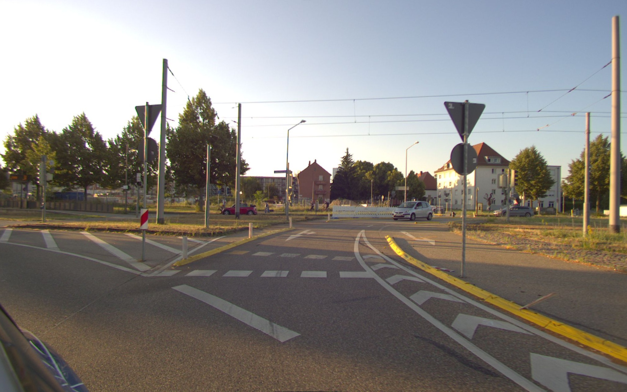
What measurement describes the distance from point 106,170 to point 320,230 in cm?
4380

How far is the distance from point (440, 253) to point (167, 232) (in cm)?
1029

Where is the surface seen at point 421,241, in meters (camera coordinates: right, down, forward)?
(3.98, 1.59, 11.49)

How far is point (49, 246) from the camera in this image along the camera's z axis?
1053cm

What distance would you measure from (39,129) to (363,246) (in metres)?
60.2

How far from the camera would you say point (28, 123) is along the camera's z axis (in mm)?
50268

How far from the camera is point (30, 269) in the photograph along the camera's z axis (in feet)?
23.3

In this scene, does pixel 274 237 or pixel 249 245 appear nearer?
pixel 249 245

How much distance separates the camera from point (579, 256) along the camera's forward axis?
7872 mm

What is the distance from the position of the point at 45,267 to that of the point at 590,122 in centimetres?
1582

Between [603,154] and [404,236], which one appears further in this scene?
[603,154]

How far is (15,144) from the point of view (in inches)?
1908

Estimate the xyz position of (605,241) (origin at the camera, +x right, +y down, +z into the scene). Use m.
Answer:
(8.55, 1.29, 9.38)

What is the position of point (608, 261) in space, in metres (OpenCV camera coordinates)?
(6.50, 1.41, 7.06)

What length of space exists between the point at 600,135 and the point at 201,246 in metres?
62.9

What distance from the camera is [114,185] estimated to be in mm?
45625

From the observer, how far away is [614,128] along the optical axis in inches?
509

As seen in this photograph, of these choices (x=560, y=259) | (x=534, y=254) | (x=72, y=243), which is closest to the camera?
(x=560, y=259)

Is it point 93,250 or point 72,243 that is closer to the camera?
point 93,250

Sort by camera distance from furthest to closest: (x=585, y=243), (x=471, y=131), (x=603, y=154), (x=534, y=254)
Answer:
(x=603, y=154) > (x=585, y=243) > (x=534, y=254) > (x=471, y=131)

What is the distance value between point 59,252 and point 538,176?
68.9 metres

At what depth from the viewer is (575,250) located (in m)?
8.63

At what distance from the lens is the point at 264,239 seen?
1198 cm
